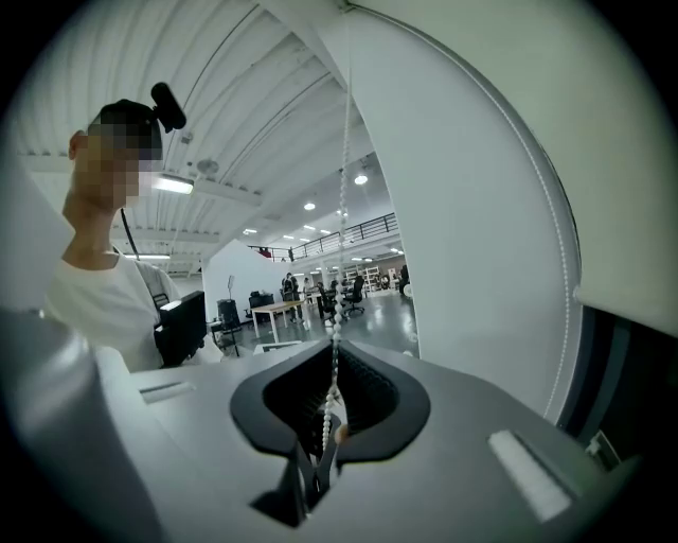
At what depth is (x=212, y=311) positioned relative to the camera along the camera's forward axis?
3.378 m

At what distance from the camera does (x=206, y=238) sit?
2664 mm

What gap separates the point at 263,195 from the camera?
6.630 feet

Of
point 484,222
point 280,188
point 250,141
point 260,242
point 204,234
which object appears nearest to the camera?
point 484,222

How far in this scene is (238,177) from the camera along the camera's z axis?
1.612m

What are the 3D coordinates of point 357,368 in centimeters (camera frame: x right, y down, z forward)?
(1.0, 5.8, 7.9)

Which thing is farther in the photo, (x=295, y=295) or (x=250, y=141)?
(x=295, y=295)

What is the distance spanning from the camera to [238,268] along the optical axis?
13.030 ft

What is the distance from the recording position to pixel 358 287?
160.55 inches

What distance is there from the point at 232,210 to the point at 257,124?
160.4 cm

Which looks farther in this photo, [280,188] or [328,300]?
[328,300]

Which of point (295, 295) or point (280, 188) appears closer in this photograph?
point (280, 188)

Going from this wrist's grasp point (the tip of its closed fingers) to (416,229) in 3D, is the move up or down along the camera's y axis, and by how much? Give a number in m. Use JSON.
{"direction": "up", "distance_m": 0.095}

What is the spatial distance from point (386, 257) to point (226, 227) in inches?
159.90

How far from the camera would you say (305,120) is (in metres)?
1.120

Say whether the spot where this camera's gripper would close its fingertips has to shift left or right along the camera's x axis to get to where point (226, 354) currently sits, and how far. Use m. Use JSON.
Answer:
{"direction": "left", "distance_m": 2.277}

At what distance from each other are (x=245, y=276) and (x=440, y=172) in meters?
4.816

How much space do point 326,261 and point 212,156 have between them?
149.07 inches

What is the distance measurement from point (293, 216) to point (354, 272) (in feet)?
8.057

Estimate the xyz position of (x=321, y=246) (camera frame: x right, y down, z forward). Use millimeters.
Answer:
(-512, -497, 4565)

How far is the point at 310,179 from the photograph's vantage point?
1.673 m

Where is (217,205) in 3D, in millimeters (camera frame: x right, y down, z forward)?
(-1818, -875, 1969)

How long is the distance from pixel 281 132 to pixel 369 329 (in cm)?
309.6

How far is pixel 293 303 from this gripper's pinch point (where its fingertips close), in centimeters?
336.3

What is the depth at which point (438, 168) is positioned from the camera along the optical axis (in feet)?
0.531

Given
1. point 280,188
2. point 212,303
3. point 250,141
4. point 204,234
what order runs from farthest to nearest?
1. point 212,303
2. point 204,234
3. point 280,188
4. point 250,141

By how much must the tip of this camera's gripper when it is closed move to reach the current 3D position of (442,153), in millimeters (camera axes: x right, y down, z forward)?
(137, -193, 50)
